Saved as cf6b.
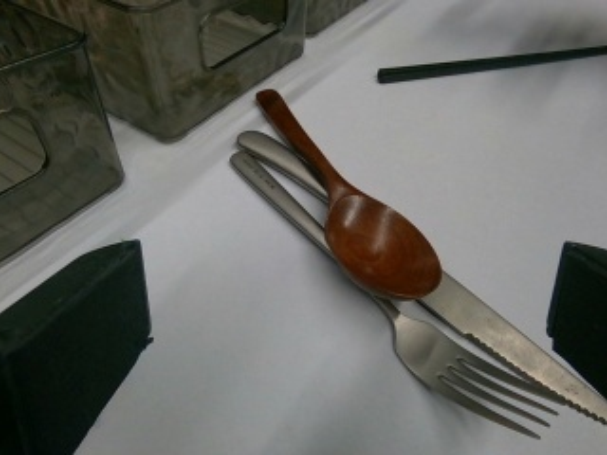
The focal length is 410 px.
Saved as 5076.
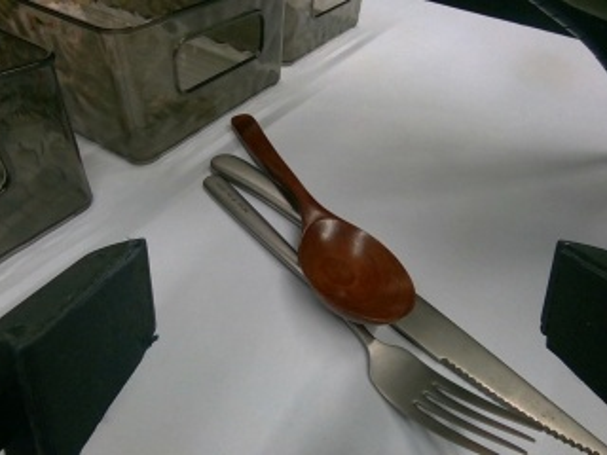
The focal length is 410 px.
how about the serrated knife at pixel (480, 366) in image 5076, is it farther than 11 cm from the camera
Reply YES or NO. YES
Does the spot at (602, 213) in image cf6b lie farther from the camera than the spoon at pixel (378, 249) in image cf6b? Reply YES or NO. YES
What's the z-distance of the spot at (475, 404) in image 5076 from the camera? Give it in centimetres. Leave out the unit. 15.9
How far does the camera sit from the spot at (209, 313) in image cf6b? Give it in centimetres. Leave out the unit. 17.7
